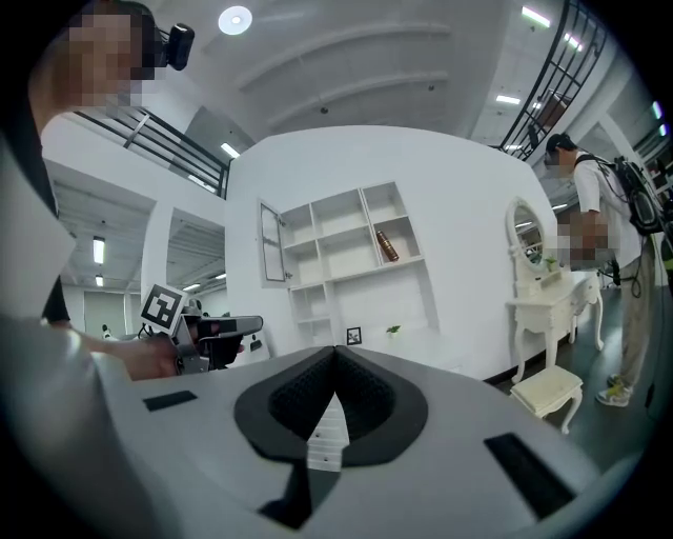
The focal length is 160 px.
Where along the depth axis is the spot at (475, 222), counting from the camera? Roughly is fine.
109 centimeters
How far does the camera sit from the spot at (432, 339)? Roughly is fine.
89 centimeters
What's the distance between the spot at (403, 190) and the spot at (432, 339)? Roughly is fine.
125 centimeters
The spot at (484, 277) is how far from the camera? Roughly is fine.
103 centimeters
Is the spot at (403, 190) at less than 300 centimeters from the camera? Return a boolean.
true
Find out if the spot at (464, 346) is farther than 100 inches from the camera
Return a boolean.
false
